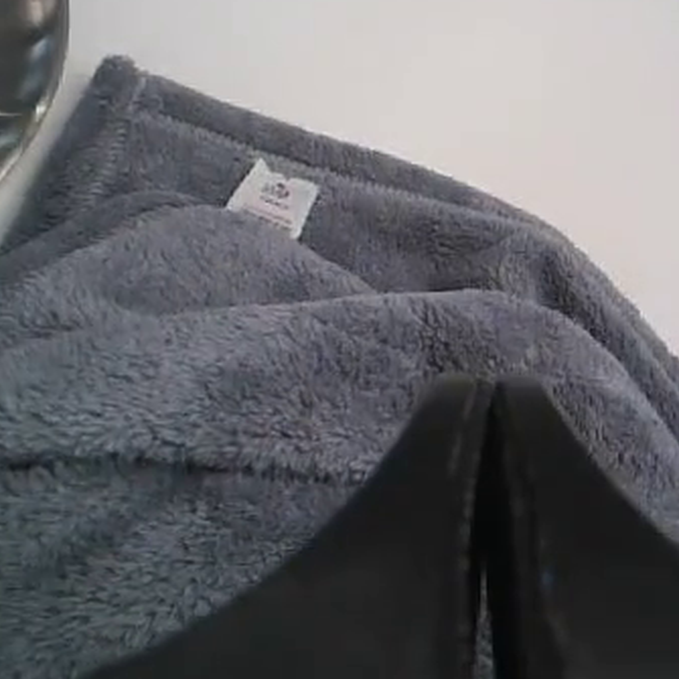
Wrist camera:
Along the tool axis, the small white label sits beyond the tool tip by 25.5 centimetres.
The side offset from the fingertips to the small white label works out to 7.5 centimetres left.
